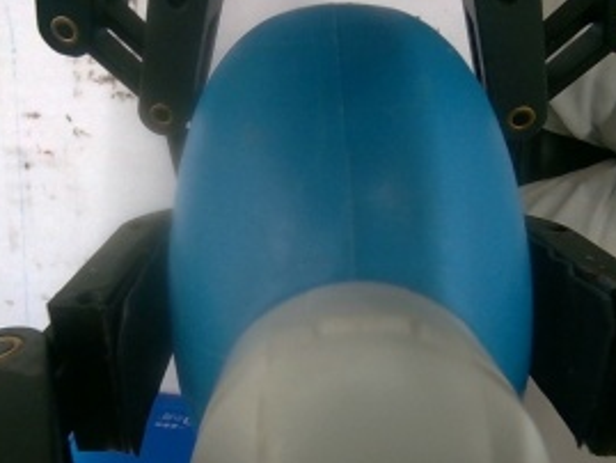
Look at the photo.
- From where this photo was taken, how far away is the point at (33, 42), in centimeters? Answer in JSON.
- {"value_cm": 28.9}
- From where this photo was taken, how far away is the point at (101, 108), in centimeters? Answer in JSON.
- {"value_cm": 29.6}
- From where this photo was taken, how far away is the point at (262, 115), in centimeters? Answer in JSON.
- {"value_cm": 6.1}
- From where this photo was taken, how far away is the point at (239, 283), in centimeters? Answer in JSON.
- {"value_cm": 6.7}
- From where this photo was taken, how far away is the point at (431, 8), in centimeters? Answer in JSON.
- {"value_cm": 28.0}
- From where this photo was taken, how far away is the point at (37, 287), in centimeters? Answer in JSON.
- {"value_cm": 32.2}
